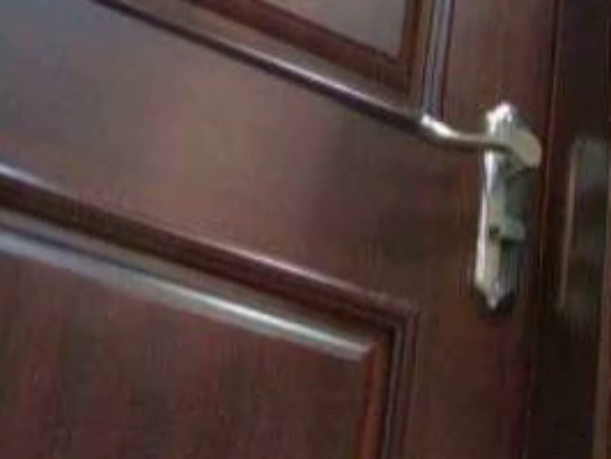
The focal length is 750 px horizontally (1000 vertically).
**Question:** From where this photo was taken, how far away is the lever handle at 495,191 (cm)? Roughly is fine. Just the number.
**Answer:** 69

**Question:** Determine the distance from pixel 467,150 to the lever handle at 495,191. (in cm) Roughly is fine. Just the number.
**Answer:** 4

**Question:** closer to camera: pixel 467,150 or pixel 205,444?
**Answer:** pixel 205,444

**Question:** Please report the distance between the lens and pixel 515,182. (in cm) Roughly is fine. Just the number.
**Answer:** 69

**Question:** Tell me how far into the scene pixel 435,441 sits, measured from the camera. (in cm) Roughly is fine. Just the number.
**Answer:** 64

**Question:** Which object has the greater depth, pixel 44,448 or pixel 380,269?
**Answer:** pixel 380,269

